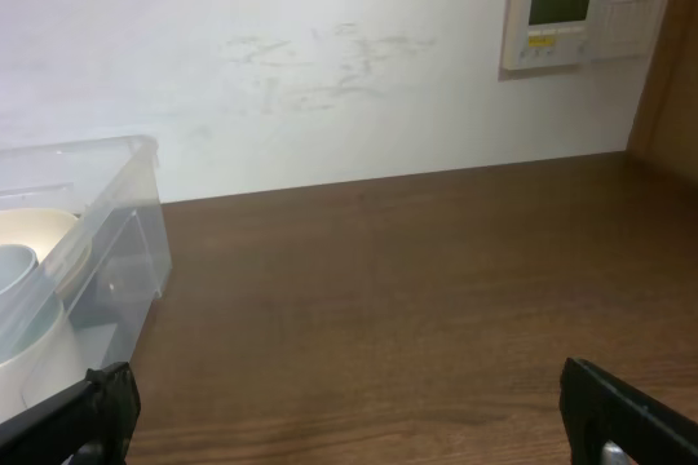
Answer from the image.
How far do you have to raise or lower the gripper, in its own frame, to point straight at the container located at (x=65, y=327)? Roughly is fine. down by 7 cm
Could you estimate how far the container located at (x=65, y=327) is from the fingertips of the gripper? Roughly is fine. ~20 cm
